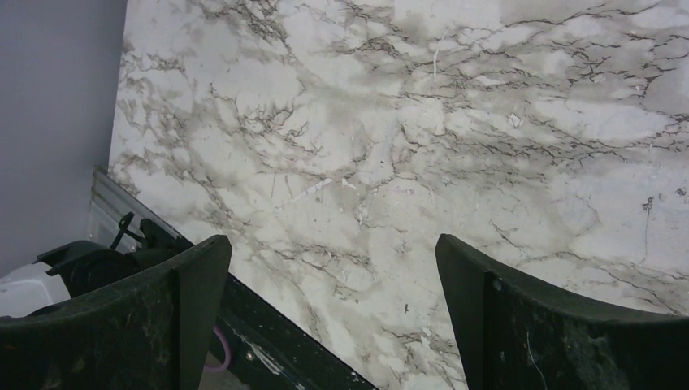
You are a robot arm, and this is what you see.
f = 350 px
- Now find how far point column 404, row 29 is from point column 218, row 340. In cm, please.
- Best guess: 44.1 cm.
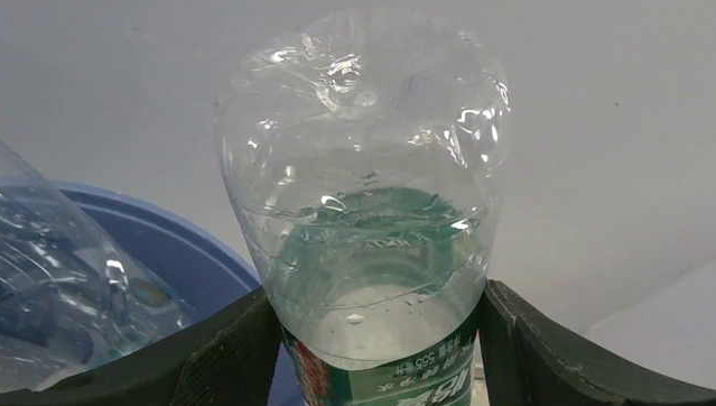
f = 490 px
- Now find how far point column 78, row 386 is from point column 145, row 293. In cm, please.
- Best guess: 21.0 cm.
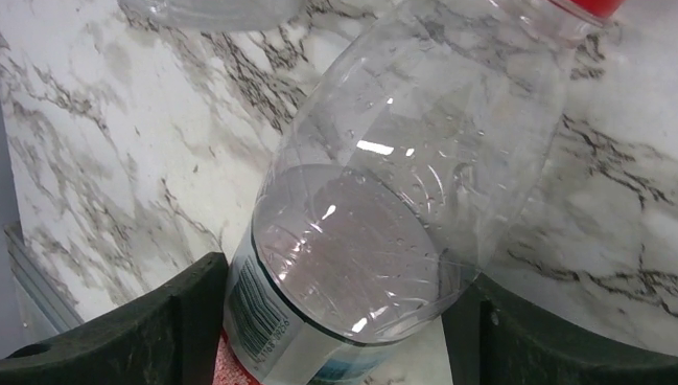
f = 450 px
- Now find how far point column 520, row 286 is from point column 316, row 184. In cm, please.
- Best guess: 7.5 cm.
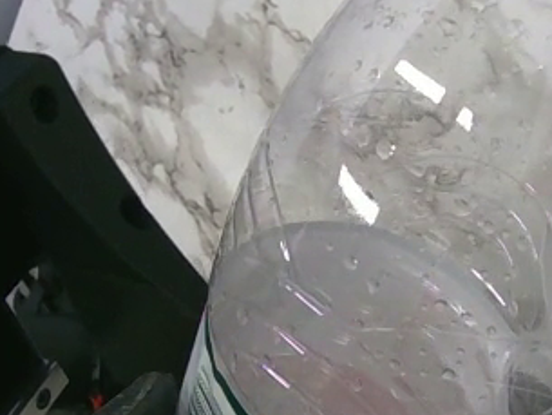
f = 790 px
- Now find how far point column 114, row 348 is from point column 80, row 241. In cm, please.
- Best guess: 3.7 cm.
